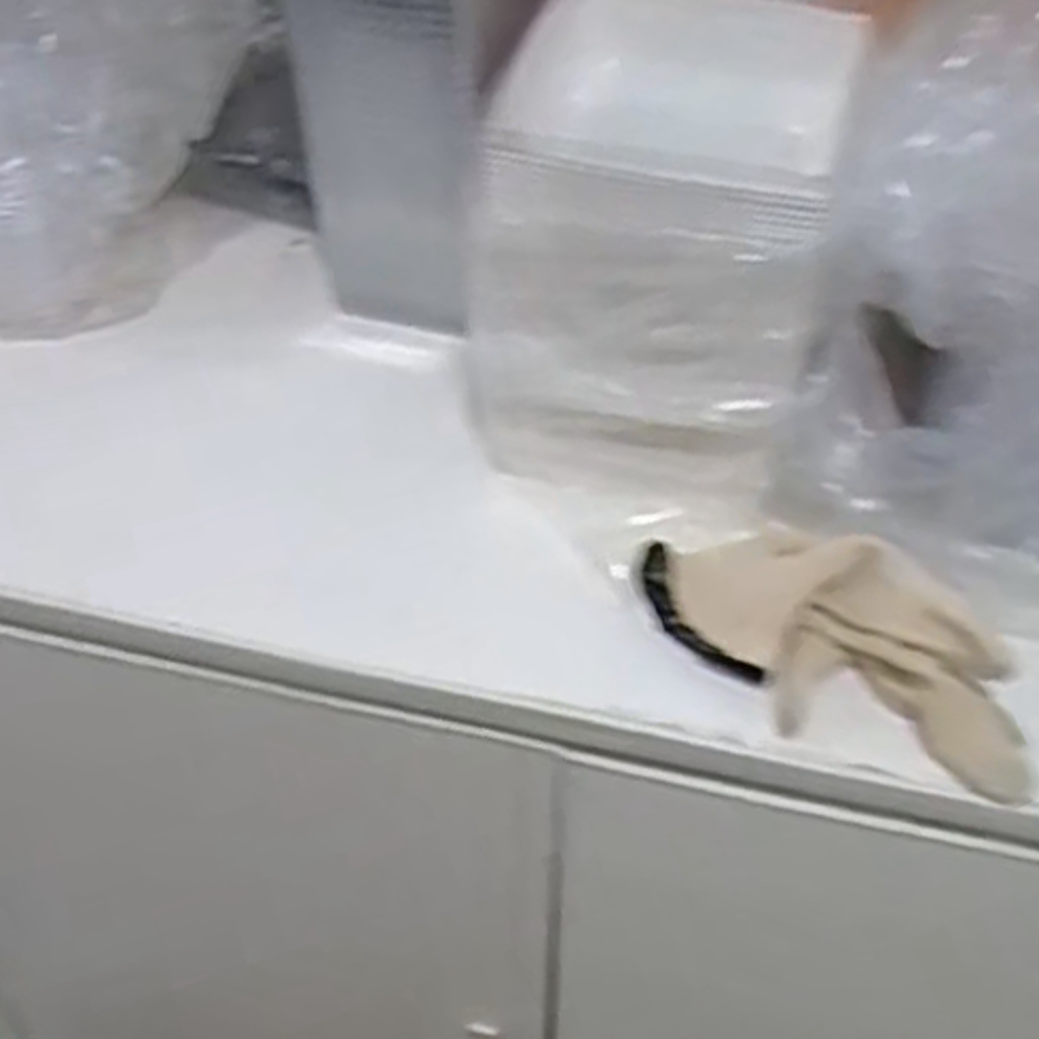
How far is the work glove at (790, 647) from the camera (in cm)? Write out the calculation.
Endpoints: (638, 562), (1007, 682)
True span ~ 15.1 cm
Apparent span = sqrt((1007 - 638)**2 + (682 - 562)**2) = 388 px
Focal length ~ 1360 px
Depth = focal length * true span / apparent span = 1360 * 15.1 / 388 = 52.9 cm
